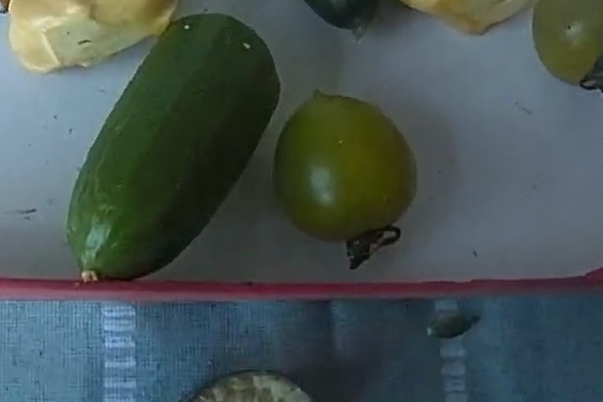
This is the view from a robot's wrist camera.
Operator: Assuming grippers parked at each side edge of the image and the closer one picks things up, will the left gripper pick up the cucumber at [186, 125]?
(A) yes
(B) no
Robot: (A)
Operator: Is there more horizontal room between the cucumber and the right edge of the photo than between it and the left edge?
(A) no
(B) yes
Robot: (B)
